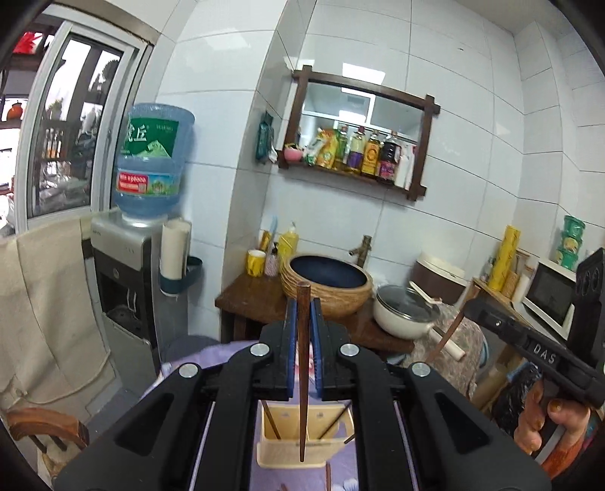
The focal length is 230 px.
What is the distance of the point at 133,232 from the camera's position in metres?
0.589

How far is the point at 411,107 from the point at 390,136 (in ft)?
0.883

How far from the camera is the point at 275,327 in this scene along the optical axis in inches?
3.64

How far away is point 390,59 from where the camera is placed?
902 millimetres

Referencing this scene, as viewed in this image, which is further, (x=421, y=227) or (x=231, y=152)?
(x=421, y=227)

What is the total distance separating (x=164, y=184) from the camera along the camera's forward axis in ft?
2.117

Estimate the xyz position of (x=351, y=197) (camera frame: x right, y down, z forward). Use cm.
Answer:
(24.8, -23.5, 113.3)

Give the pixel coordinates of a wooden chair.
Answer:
[45, 427]

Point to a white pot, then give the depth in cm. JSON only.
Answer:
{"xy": [405, 312], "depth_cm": 76.6}

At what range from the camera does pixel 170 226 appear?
2.139 feet

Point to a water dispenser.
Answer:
(125, 272)

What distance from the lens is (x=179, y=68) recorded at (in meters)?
0.687

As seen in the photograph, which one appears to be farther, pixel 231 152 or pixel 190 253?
pixel 190 253

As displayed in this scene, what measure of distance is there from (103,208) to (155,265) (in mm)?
406

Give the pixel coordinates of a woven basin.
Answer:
[325, 283]

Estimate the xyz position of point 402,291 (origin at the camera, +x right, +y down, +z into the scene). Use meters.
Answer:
(0.437, 0.204, 0.940)

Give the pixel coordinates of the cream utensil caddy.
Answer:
(283, 453)

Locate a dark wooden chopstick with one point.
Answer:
(301,378)

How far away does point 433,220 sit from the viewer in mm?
1096

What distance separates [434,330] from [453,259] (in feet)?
1.995

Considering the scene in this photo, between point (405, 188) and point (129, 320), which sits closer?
point (129, 320)

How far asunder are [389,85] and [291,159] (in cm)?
67.9

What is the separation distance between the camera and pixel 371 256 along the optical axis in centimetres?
118.9
